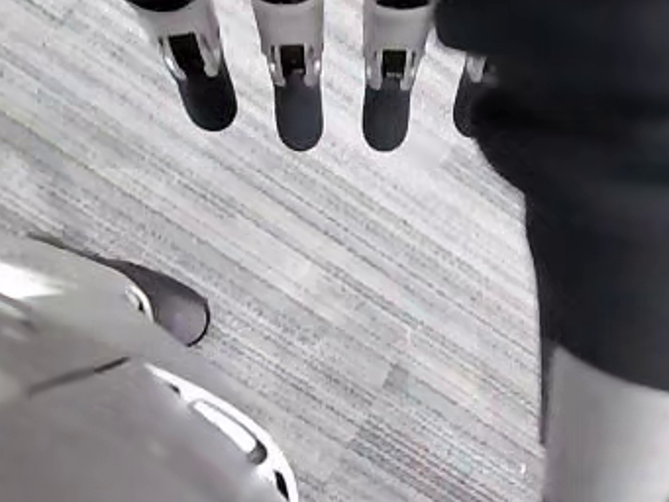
[request] Please determine how far apart the spot at x=51, y=232 and the spot at x=226, y=157 are. Report lengths in centimetres.
[reply] The distance is about 17.4 centimetres.
[request] Compute the norm of the vector from the spot at x=120, y=153 to the spot at x=242, y=291. Report lengths in centimetres.
[reply] Best guess: 17.2 centimetres.
[request] I'm trying to figure out if the spot at x=275, y=20 or the spot at x=226, y=157 is closer to the camera. Which?
[reply] Pretty sure it's the spot at x=275, y=20.
[request] Checking: how far is the spot at x=242, y=291 from my camera right now? Report lengths in centimetres.
[reply] The depth is 58.9 centimetres.
[request] How far is it from the spot at x=293, y=24 over to the spot at x=275, y=20? Report lengths in centimetres.
[reply] Around 0.4 centimetres.
